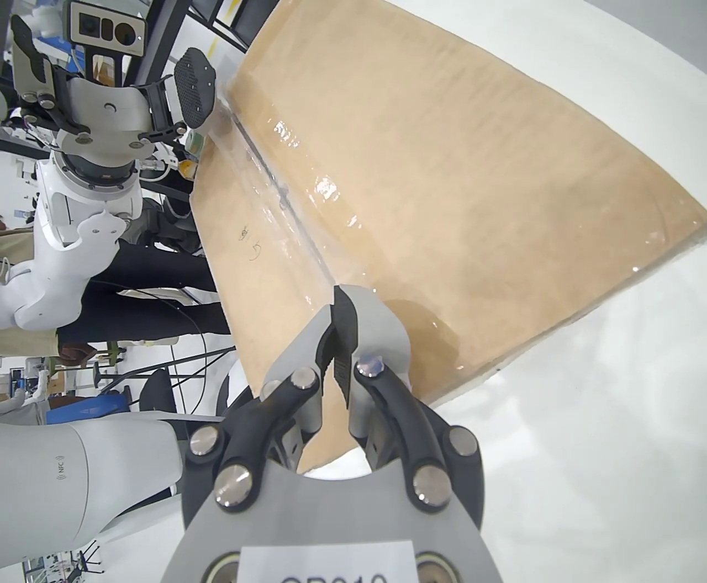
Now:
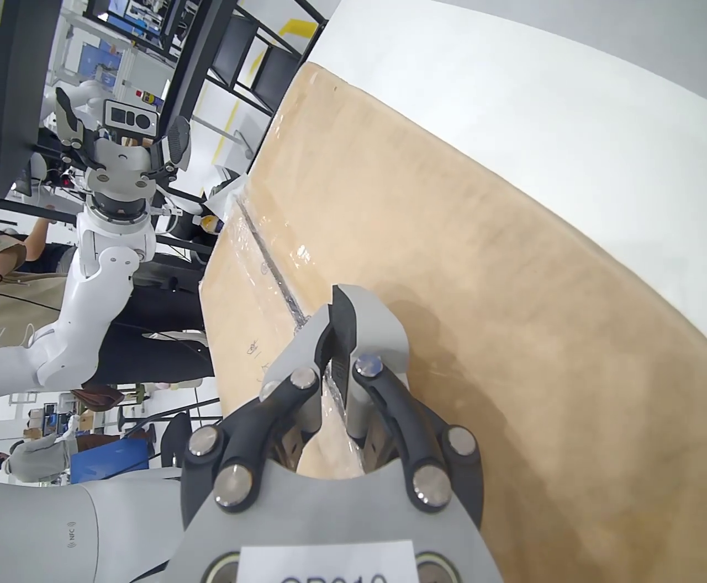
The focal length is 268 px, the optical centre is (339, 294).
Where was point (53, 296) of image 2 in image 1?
[19, 251]
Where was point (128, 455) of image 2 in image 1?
[106, 412]
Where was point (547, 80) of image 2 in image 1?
[532, 35]
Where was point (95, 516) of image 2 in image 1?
[84, 451]
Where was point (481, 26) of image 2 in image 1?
out of view
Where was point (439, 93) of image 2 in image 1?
hidden
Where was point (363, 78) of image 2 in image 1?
hidden
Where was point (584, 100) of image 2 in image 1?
[562, 56]
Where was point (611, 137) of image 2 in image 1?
[582, 89]
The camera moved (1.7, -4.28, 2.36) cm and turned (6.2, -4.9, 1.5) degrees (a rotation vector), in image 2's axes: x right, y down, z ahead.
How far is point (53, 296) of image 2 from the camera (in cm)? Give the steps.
In image 1: (19, 251)
Lens distortion: too large to triangulate
Estimated depth ~ 81.4 cm
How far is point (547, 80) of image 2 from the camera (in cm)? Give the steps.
In image 1: (532, 35)
Lens distortion: too large to triangulate
Estimated depth ~ 20.6 cm
